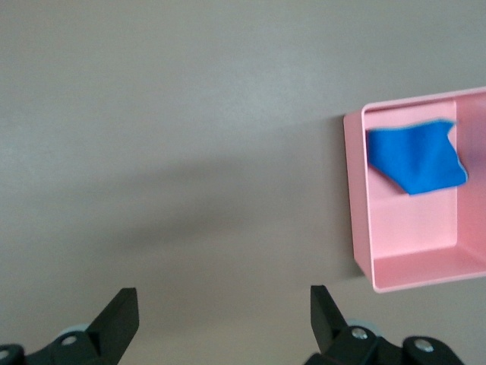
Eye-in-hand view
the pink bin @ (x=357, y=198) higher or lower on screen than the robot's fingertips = higher
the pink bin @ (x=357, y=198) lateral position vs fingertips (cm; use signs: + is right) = 22.1
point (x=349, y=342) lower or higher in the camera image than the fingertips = lower
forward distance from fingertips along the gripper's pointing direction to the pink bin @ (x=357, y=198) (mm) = 375
